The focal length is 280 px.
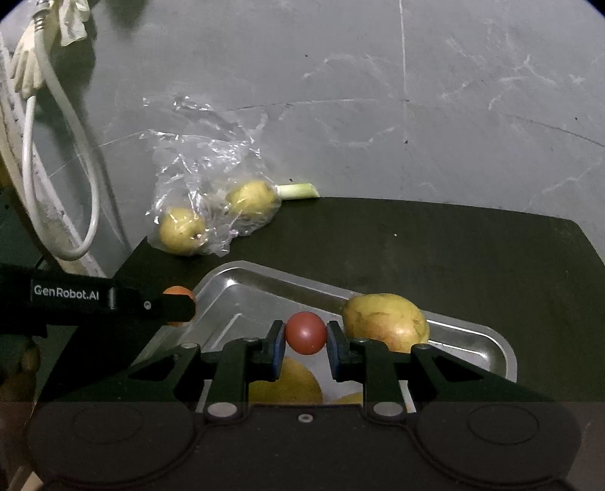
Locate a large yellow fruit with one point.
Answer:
(291,383)

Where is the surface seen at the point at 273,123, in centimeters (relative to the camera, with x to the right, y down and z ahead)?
(-4.3, -18.0, 34.0)

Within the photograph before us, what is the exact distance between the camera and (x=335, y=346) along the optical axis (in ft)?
0.359

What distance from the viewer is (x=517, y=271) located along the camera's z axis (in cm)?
25.3

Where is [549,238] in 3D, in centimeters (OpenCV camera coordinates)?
(33.2, -3.1, 28.3)

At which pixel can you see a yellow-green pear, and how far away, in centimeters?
(386, 321), 17.8 centimeters

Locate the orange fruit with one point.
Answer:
(178, 291)

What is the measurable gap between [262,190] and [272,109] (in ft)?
0.357

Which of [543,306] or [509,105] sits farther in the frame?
[509,105]

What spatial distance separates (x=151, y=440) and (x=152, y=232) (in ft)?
1.119

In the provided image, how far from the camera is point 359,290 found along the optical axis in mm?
267

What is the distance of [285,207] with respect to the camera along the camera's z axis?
39.0 centimetres

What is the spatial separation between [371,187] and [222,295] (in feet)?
0.789

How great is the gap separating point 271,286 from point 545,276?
308 mm

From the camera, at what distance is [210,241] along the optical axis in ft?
1.057

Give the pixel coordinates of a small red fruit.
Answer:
[305,332]

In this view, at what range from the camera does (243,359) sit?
8.3cm

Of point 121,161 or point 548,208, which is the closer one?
point 548,208

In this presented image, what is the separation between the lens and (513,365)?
0.551 ft

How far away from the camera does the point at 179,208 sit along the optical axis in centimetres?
30.8

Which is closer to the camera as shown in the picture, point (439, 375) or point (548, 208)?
point (439, 375)

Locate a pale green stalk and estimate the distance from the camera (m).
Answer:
(297, 191), 0.388 m
